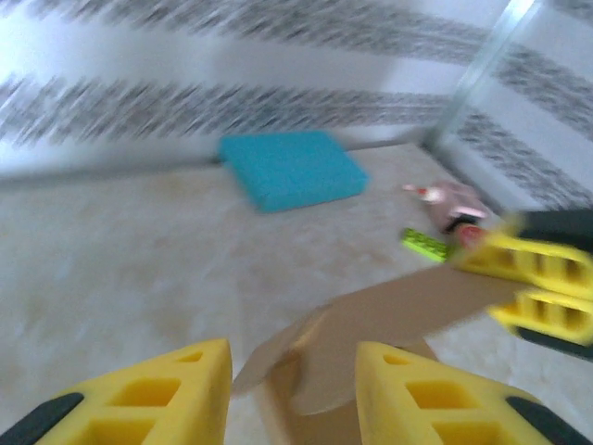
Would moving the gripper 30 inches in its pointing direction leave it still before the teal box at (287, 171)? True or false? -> false
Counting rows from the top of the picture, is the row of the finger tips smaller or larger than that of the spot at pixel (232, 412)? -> smaller
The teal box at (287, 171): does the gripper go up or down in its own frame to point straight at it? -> down
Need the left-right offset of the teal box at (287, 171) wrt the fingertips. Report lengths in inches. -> left by 0.3
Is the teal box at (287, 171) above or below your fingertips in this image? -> above
